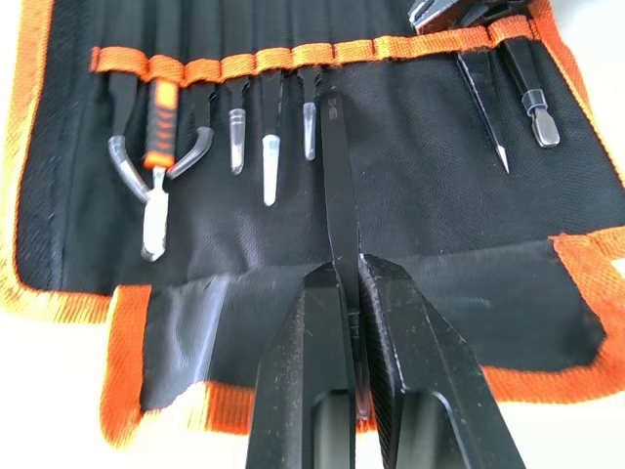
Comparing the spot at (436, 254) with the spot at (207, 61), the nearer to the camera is the spot at (436, 254).
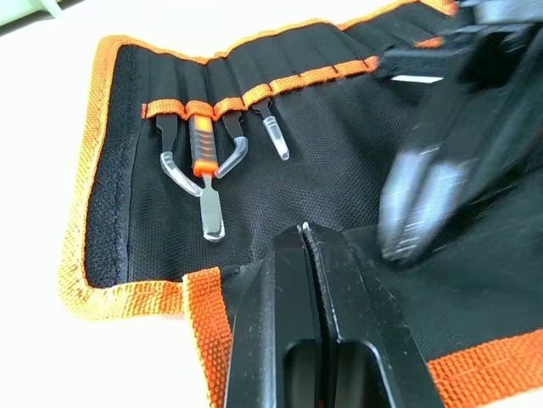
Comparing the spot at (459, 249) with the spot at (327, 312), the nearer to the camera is the spot at (327, 312).
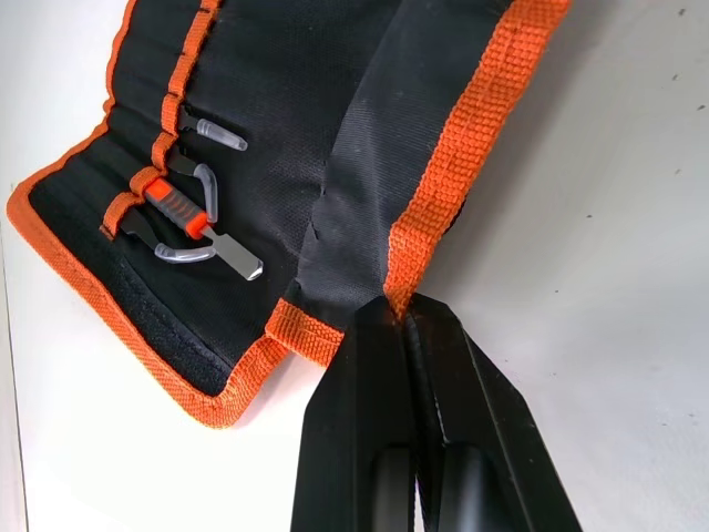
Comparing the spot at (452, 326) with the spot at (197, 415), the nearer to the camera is the spot at (452, 326).
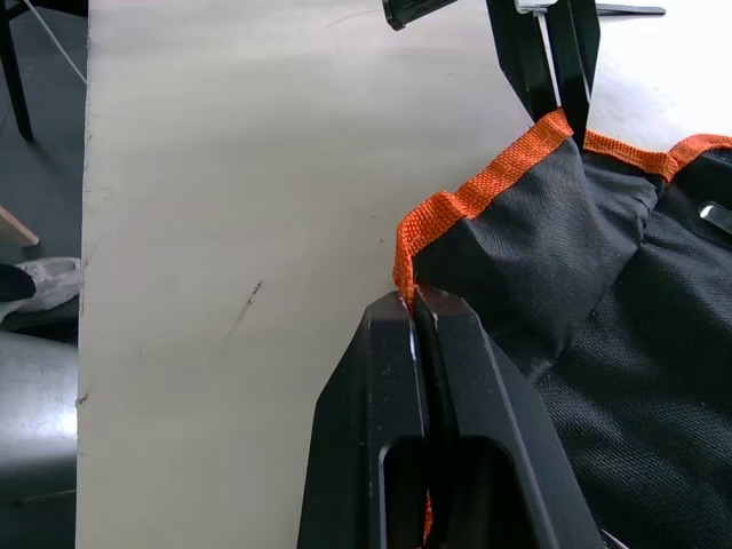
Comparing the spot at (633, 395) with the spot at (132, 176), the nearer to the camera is the spot at (633, 395).
